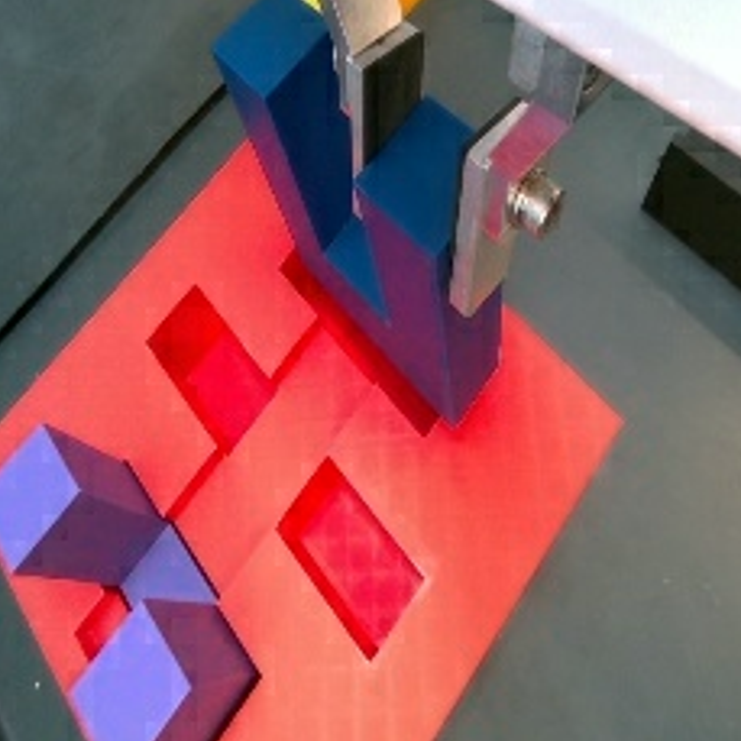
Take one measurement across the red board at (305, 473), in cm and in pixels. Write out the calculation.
True size ~ 23.1 cm
Opposite edges: (107, 301), (492, 636)
Size in pixels = sqrt((492 - 107)**2 + (636 - 301)**2) = 510 px
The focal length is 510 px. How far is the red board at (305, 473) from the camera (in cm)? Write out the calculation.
Depth = focal length * true size / size in pixels = 510 * 23.1 / 510 = 23.1 cm
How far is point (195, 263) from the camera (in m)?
0.274
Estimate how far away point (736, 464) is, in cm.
26.6
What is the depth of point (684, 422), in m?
0.275
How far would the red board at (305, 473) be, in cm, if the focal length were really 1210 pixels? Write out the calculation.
Depth = focal length * true size / size in pixels = 1210 * 23.1 / 510 = 54.8 cm
